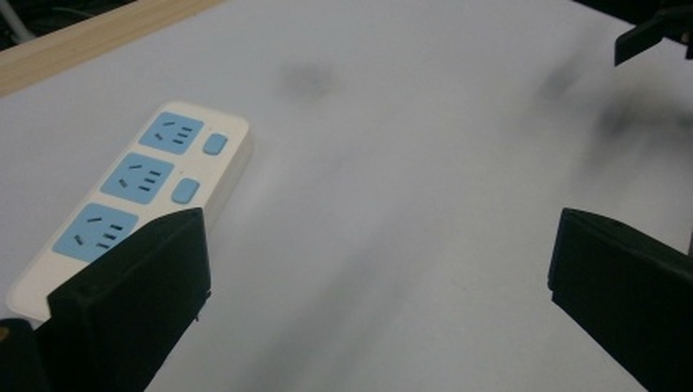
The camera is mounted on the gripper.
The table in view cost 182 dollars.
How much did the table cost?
The table cost 182 dollars.
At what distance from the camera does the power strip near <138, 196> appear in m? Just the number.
0.219
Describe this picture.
A white power strip with three blue sockets and two blue buttons lies on a pale surface, with dark gripper jaws on either side of the view.
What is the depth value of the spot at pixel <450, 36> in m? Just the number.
0.410
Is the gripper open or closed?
It's open
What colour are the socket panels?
Light blue
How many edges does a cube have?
Twelve edges
